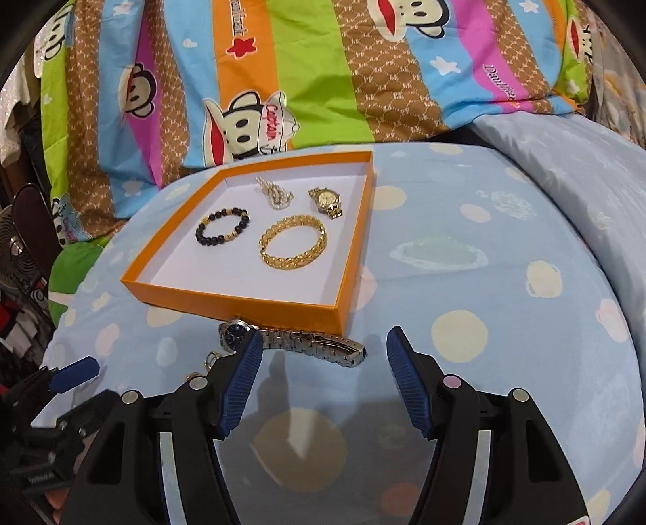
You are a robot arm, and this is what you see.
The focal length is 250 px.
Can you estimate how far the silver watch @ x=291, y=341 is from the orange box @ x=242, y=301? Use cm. Around 3.6 centimeters
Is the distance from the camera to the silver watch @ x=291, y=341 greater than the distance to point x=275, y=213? No
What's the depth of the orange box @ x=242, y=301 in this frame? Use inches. Around 5.3 inches
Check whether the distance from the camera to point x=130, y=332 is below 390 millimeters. Yes
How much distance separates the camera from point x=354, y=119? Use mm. Around 412 millimeters
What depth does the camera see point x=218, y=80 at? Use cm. Around 38.3 centimeters
